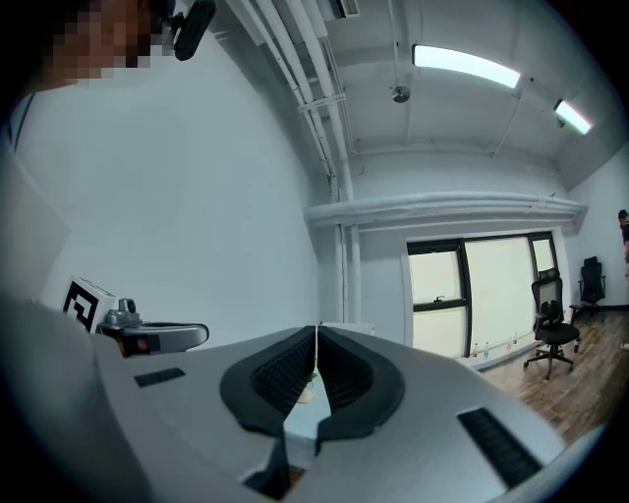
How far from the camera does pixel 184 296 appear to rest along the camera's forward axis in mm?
433

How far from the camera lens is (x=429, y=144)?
168.9 centimetres

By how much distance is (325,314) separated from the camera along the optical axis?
182.4 cm

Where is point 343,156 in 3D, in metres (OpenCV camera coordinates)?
(0.321, -1.144, 1.619)

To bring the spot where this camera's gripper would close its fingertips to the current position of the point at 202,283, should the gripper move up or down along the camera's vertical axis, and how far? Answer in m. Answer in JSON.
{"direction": "down", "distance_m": 0.082}

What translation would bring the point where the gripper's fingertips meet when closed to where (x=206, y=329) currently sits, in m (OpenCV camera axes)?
(-0.140, 0.053, 0.052)

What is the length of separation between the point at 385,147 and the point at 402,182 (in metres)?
0.661

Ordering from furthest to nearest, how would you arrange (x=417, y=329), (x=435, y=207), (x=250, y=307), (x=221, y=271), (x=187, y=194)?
(x=417, y=329) > (x=435, y=207) > (x=250, y=307) > (x=221, y=271) > (x=187, y=194)

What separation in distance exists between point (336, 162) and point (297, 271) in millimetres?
1656

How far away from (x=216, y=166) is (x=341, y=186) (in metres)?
1.633

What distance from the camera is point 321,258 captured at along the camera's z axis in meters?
1.996

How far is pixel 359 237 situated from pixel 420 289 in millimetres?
1137

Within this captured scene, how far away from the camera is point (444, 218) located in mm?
1592

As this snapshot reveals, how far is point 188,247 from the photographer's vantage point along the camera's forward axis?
471mm

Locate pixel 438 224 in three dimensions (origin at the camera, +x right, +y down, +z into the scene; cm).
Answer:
(158.8, -34.3, 161.0)

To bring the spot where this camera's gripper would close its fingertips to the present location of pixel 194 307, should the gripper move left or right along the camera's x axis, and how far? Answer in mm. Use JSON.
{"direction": "left", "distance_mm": 474}

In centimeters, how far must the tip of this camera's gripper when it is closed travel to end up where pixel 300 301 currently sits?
133.6

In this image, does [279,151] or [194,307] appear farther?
[279,151]

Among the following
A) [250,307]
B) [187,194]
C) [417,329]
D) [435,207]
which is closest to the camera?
[187,194]

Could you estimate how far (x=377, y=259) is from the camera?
176.7cm

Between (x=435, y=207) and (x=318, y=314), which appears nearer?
(x=435, y=207)

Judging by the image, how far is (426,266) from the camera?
1826 millimetres

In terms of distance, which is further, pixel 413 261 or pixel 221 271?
pixel 413 261

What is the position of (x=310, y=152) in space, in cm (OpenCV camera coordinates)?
(-10.3, -144.7, 196.2)

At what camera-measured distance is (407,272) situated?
5.331 ft

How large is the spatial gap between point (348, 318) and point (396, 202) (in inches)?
51.50

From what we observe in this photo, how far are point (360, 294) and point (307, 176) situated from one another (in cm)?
157.6
